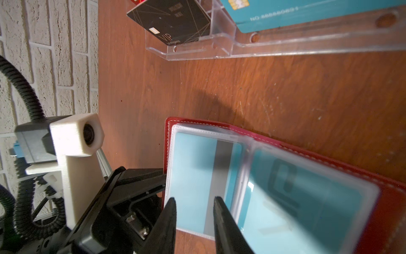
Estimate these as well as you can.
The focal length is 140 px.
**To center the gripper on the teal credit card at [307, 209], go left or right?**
right

